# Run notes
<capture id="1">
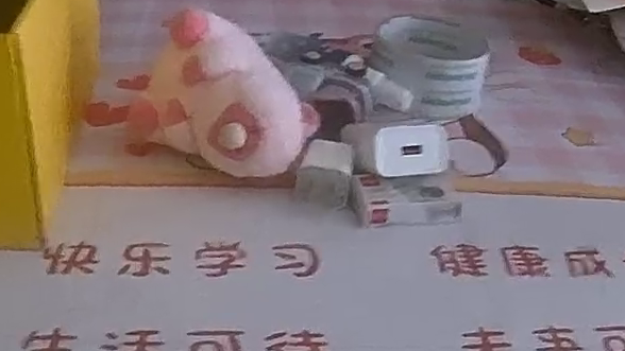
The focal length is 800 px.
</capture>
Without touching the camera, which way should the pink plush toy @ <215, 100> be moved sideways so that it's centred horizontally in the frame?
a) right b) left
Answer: a
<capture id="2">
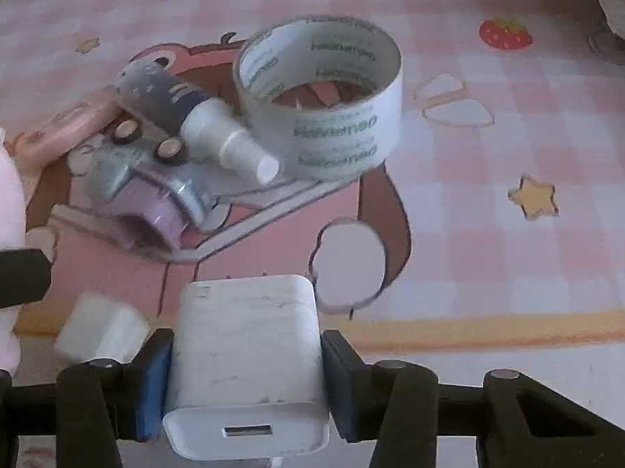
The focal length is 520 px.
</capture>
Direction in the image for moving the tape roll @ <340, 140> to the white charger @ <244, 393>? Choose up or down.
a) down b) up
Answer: a
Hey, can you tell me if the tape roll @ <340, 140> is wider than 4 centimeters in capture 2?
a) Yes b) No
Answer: a
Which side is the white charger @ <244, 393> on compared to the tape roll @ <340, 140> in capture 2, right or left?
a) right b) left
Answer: b
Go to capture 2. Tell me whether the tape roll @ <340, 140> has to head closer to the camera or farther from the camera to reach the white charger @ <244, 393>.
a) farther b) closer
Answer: b
